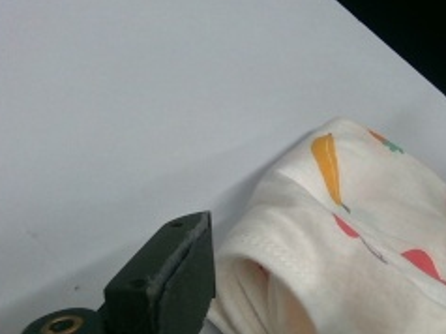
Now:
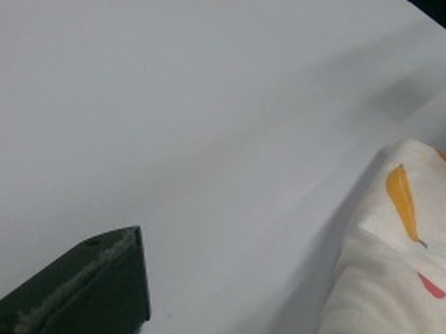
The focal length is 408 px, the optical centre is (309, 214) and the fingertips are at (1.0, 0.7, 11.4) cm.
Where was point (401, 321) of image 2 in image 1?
[307, 251]
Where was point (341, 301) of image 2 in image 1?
[245, 226]
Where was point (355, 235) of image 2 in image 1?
[270, 178]
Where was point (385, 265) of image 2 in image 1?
[295, 199]
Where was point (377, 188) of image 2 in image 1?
[302, 147]
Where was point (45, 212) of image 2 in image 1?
out of view
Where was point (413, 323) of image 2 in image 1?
[320, 255]
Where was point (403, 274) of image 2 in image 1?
[315, 209]
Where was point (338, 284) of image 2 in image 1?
[244, 217]
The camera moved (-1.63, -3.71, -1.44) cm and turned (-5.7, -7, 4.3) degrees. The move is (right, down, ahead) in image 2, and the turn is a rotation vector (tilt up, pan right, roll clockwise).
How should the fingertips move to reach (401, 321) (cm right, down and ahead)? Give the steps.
In image 1: (307, 251)
Lens distortion: small
Without the rotation = (307, 251) rotated by (5.7, 7, -4.3) degrees = (358, 209)
Shift in y = 209 - 321 = -112 px
Pixels from centre = 209 - 214 = -5 px
Depth = (focal length * move down - pixels from centre * move ahead) / shift = (408 * (-3.71) - (-5) * (-1.44)) / (-112) = (-1513.68 - 7.2) / (-112) = -1520.88 / (-112) = 13.6 cm
Right of the camera = (x - centre x) * depth / focal length = (401 - 309) * 13.6 / 408 = 3.1 cm
Down from the camera = (y - centre y) * depth / focal length = (321 - 214) * 13.6 / 408 = 3.6 cm
Offset = (right, down, depth) - fingertips = (3.1, 3.6, 13.6) - (1.0, 0.7, 11.4) = (2.1, 2.9, 2.2) cm
Between the fingers? no
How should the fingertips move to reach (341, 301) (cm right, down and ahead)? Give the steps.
In image 1: (245, 226)
Lens distortion: small
Without the rotation = (245, 226) rotated by (5.7, 7, -4.3) degrees = (295, 188)
Shift in y = 188 - 301 = -113 px
Pixels from centre = 188 - 214 = -26 px
Depth = (focal length * move down - pixels from centre * move ahead) / shift = (408 * (-3.71) - (-26) * (-1.44)) / (-113) = (-1513.68 - 37.44) / (-113) = -1551.12 / (-113) = 13.7 cm
Right of the camera = (x - centre x) * depth / focal length = (341 - 309) * 13.7 / 408 = 1.1 cm
Down from the camera = (y - centre y) * depth / focal length = (301 - 214) * 13.7 / 408 = 2.9 cm
Offset = (right, down, depth) - fingertips = (1.1, 2.9, 13.7) - (1.0, 0.7, 11.4) = (0.1, 2.2, 2.3) cm
Between the fingers? no
